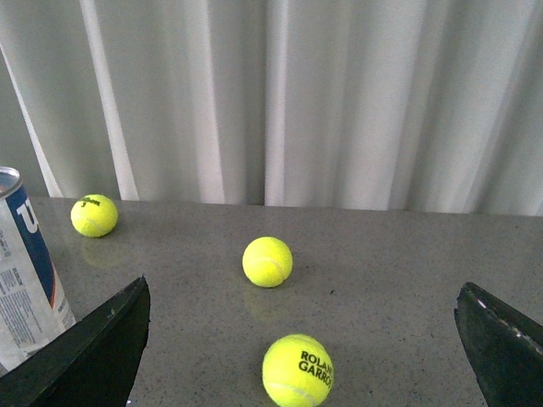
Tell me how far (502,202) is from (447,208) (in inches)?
4.71

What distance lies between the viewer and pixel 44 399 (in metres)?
0.060

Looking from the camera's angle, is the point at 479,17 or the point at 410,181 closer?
the point at 479,17

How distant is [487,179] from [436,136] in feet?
0.452

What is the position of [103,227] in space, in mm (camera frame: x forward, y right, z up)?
(587, -271, -39)

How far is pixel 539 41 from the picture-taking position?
571 mm

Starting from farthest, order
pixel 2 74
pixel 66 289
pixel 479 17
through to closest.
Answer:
pixel 2 74 → pixel 479 17 → pixel 66 289

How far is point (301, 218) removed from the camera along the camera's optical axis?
0.671 m

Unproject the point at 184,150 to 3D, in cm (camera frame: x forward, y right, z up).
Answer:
(69.2, -16.4, 10.0)

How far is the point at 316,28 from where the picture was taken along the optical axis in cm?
55.4

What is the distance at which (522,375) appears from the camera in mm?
77

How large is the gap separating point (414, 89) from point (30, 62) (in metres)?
0.624

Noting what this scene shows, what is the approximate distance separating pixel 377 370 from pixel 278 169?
0.381 meters

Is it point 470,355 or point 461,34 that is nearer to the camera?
point 470,355

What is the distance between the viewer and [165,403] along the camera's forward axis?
35.4 centimetres

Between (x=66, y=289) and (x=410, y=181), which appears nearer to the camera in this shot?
(x=66, y=289)

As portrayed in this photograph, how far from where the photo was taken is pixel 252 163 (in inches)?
27.66

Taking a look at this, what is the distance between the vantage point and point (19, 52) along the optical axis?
569mm

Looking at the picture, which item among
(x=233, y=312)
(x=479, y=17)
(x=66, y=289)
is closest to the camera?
(x=233, y=312)

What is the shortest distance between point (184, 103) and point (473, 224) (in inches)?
22.00

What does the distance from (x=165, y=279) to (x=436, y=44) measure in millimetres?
547

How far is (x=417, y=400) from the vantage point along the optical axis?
36.4cm

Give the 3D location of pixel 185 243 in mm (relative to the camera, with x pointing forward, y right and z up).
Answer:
(595, -139, -65)
